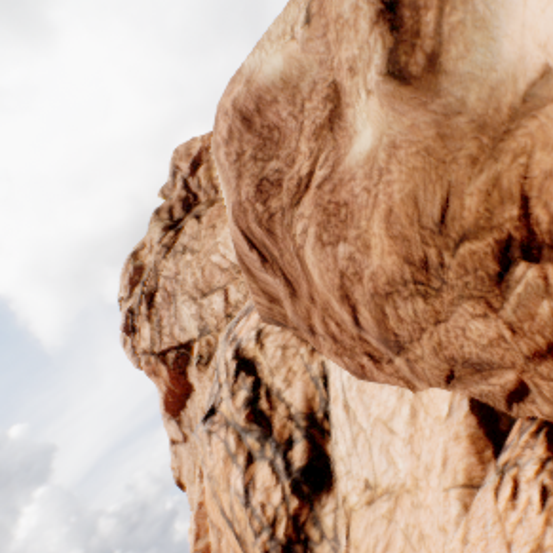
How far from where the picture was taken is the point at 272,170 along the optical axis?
515 inches

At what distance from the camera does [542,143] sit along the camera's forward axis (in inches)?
284

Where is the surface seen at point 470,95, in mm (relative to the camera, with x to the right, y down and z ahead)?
(2658, -2451, 8084)

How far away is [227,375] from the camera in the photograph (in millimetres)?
17152

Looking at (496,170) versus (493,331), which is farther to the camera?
(493,331)

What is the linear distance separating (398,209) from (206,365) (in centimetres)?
2254

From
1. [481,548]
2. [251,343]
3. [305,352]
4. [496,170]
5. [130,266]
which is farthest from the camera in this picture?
[130,266]

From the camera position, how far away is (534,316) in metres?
7.55

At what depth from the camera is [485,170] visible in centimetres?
774

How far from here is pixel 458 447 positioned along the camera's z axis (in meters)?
9.40

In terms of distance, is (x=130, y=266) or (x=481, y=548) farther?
(x=130, y=266)

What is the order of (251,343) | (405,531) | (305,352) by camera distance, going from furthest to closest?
(251,343) → (305,352) → (405,531)

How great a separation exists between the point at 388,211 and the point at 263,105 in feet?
15.1

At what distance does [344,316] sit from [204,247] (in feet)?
74.8

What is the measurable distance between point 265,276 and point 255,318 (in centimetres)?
239

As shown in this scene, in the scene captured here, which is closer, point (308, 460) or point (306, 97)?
point (306, 97)

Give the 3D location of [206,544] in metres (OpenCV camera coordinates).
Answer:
(-3.08, 12.21, 27.90)

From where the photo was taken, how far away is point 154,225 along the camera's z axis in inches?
1651

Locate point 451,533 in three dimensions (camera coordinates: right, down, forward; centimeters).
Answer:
(264, 385, 879)

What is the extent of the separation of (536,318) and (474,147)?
7.94 ft

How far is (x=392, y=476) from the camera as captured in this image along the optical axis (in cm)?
1166

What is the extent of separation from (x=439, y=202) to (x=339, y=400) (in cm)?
687

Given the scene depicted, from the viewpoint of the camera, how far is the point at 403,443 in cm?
1146
